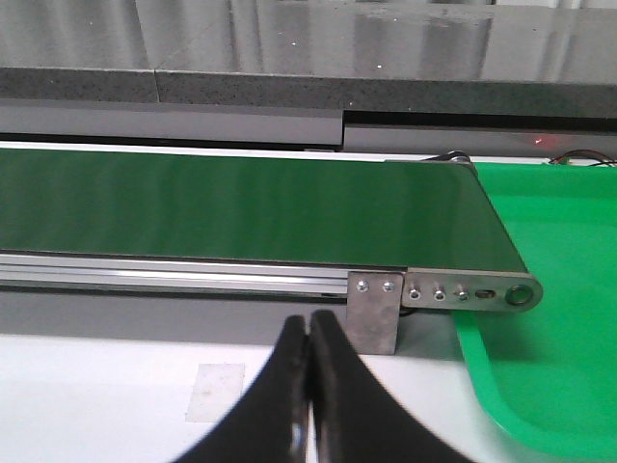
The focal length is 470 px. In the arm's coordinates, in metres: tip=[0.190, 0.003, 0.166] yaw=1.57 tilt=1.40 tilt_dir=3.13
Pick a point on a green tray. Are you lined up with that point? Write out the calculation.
Green tray: pixel (543, 364)
Going straight down, the gripper lands: below the image
Error right in the image ≈ 0.157 m
Error up in the image ≈ 0.139 m
Image right, in the arm's axes = (cos(yaw), sin(yaw)) = (cos(1.57), sin(1.57)) = (0.001, 1.000)
Image up, in the arm's axes = (-sin(yaw), cos(yaw)) = (-1.000, 0.001)
Move = error right * image right + error up * image up = 0.157 * (0.001, 1.000) + 0.139 * (-1.000, 0.001) = (-0.139, 0.157) m
New position = tip + move = (0.190, 0.003) + (-0.139, 0.157) = (0.051, 0.160) m
Length of the move = sqrt((-0.139)^2 + 0.157^2) = 0.210 m
Lined up (within 0.02 m)? 0.210 >= 0.02, so no
